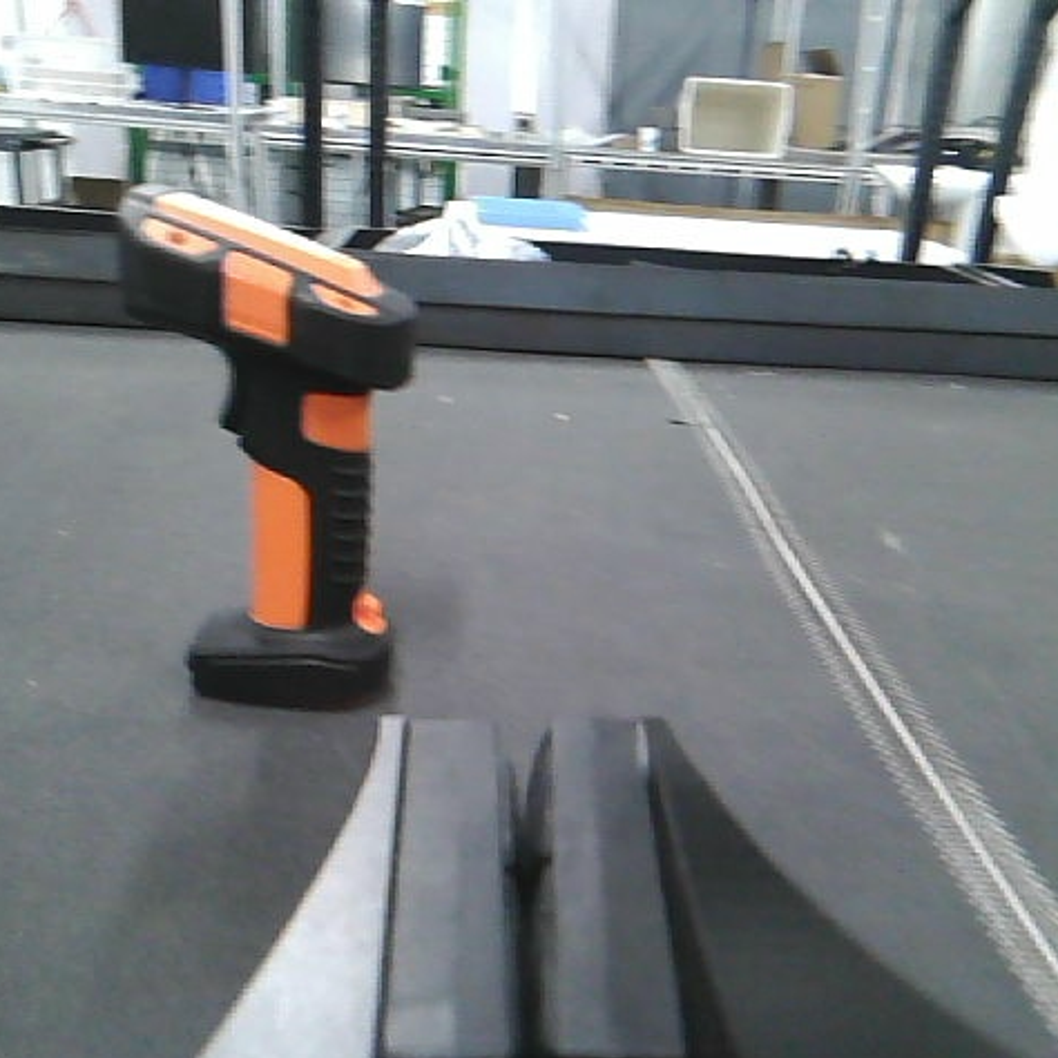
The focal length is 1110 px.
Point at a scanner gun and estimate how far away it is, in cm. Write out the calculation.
Pixel: (275, 447)
Edges: (267, 224), (267, 704)
Span in pixels = 704 - 224 = 480 px
Actual span ≈ 18.0 cm
Depth = focal length × actual span / span in pixels = 1110 × 18.0 / 480 = 41.6 cm
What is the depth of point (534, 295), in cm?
100.5
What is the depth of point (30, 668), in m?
0.442
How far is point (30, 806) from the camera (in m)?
0.361
